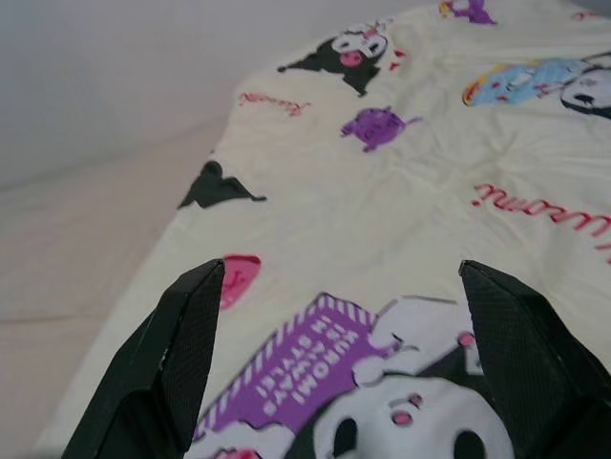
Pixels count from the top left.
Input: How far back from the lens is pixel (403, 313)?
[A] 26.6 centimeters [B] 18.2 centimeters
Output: [A]
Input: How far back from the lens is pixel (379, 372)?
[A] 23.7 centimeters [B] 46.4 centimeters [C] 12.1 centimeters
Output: [A]
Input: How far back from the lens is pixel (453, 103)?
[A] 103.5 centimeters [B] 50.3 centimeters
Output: [B]
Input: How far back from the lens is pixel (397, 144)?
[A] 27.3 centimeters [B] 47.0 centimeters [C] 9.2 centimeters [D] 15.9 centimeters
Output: [B]
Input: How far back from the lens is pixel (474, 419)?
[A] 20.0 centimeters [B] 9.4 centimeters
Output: [A]
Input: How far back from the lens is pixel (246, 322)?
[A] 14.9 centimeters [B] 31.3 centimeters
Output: [B]
